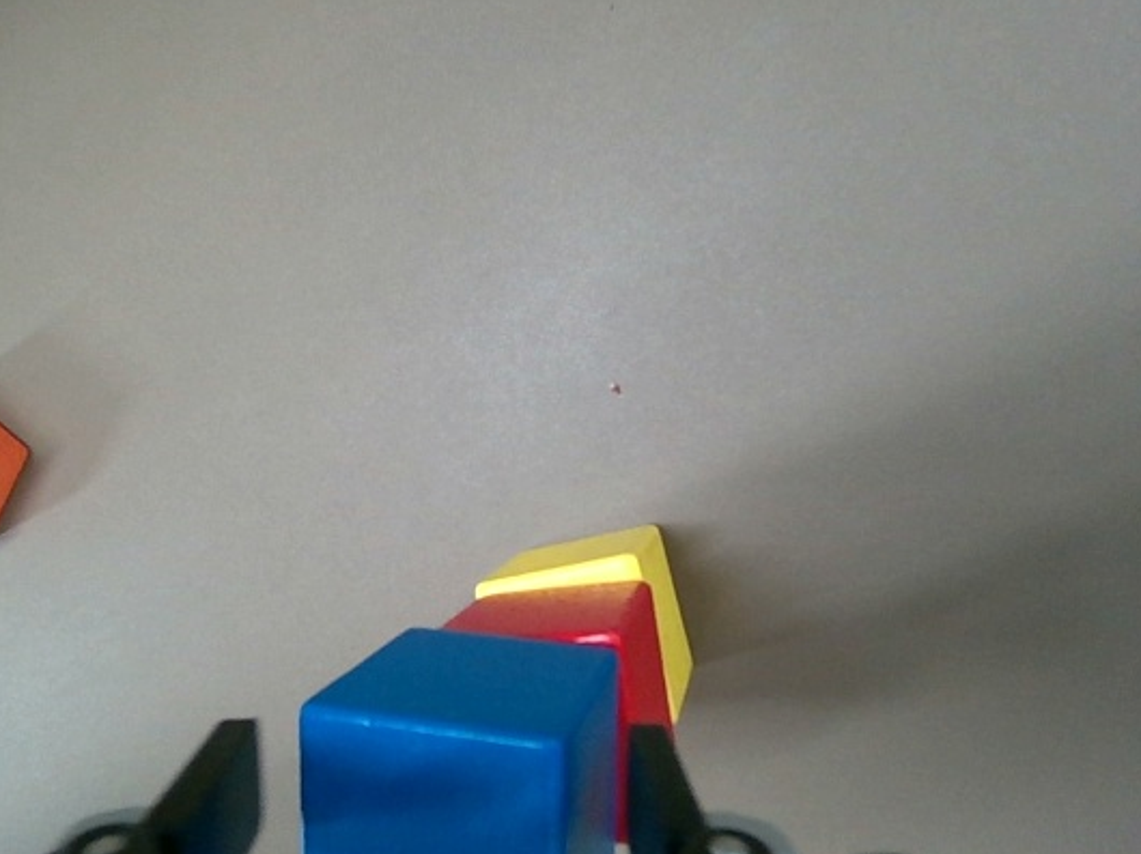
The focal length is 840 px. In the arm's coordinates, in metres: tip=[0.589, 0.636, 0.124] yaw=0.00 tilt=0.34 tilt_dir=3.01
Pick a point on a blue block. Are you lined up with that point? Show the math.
Blue block: pixel (459, 756)
Going straight down, the gripper lands at: (450, 762)
Offset right in the image ≈ 0.014 m
Offset up in the image ≈ 0.015 m
Image right, in the arm's axes = (cos(yaw), sin(yaw)) = (cos(0.00), sin(0.00)) = (1.000, 0.000)
Image up, in the arm's axes = (-sin(yaw), cos(yaw)) = (0.000, 1.000)
Move = offset right * image right + offset up * image up = 0.014 * (1.000, 0.000) + 0.015 * (0.000, 1.000) = (0.014, 0.015) m
New position = tip + move = (0.589, 0.636) + (0.014, 0.015) = (0.603, 0.651) m
Distance to move = sqrt(0.014^2 + 0.015^2) = 0.021 m
Lined up (within 0.02 m)? 0.021 >= 0.02, so no
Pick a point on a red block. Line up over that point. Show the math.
Red block: pixel (588, 616)
Going straight down, the gripper lands at: (450, 762)
Offset right in the image ≈ 0.020 m
Offset up in the image ≈ 0.022 m
Image right, in the arm's axes = (cos(yaw), sin(yaw)) = (cos(0.00), sin(0.00)) = (1.000, 0.000)
Image up, in the arm's axes = (-sin(yaw), cos(yaw)) = (0.000, 1.000)
Move = offset right * image right + offset up * image up = 0.020 * (1.000, 0.000) + 0.022 * (0.000, 1.000) = (0.020, 0.022) m
New position = tip + move = (0.589, 0.636) + (0.020, 0.022) = (0.609, 0.658) m
Distance to move = sqrt(0.020^2 + 0.022^2) = 0.030 m
Lined up already (within 0.02 m)? 0.030 >= 0.02, so no
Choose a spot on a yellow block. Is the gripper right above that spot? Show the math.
Yellow block: pixel (631, 553)
Going straight down, the gripper lands at: (450, 762)
Offset right in the image ≈ 0.022 m
Offset up in the image ≈ 0.029 m
Image right, in the arm's axes = (cos(yaw), sin(yaw)) = (cos(0.00), sin(0.00)) = (1.000, 0.000)
Image up, in the arm's axes = (-sin(yaw), cos(yaw)) = (0.000, 1.000)
Move = offset right * image right + offset up * image up = 0.022 * (1.000, 0.000) + 0.029 * (0.000, 1.000) = (0.022, 0.029) m
New position = tip + move = (0.589, 0.636) + (0.022, 0.029) = (0.611, 0.665) m
Distance to move = sqrt(0.022^2 + 0.029^2) = 0.036 m
Lined up (within 0.02 m)? 0.036 >= 0.02, so no
